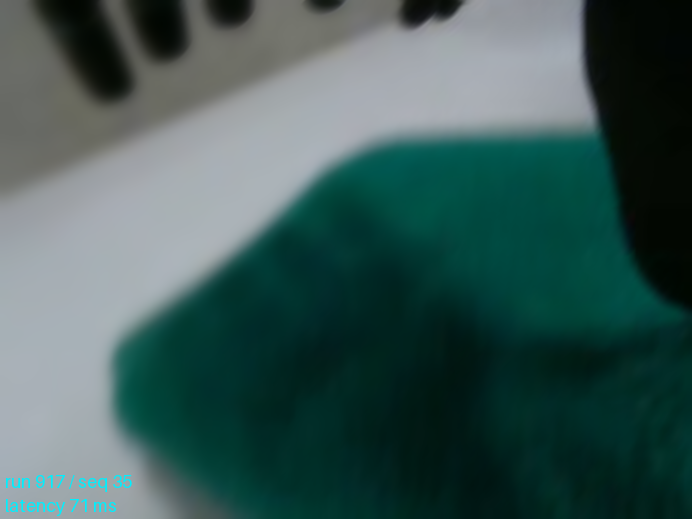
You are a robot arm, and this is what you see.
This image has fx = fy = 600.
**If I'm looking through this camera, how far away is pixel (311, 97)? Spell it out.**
Fifty-six centimetres

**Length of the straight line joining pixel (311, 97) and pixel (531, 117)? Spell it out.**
Twenty-six centimetres

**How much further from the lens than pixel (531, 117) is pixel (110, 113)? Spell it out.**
Twenty-nine centimetres

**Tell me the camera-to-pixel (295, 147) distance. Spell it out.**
Forty-five centimetres

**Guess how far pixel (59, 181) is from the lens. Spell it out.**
Sixty centimetres

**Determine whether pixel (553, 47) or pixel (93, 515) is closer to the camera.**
Pixel (93, 515)

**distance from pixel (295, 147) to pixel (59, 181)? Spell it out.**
Thirty centimetres

